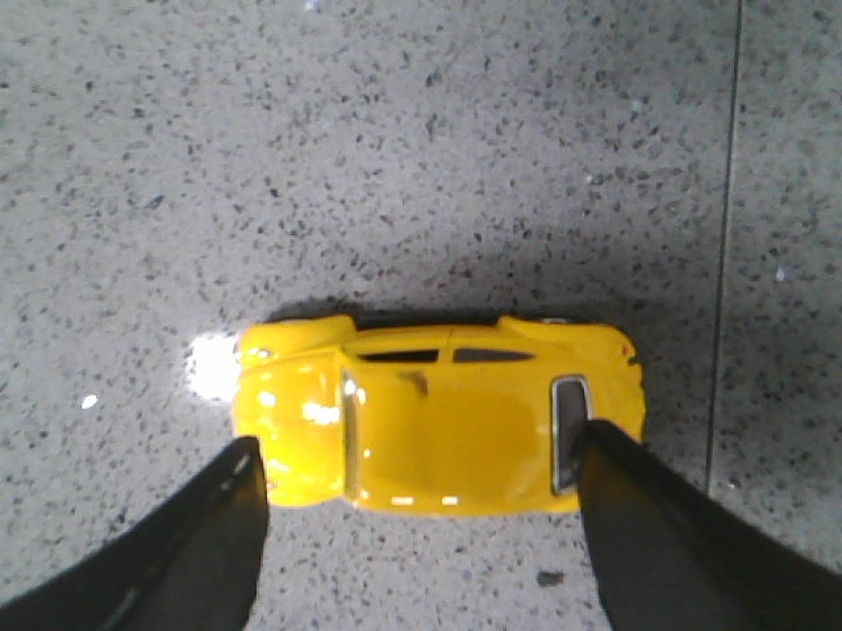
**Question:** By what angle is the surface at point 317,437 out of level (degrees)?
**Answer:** 13

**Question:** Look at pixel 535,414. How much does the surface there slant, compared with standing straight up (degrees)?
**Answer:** 74

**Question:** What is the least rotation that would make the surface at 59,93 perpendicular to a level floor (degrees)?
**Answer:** 90

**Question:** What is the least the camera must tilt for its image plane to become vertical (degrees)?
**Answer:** 81

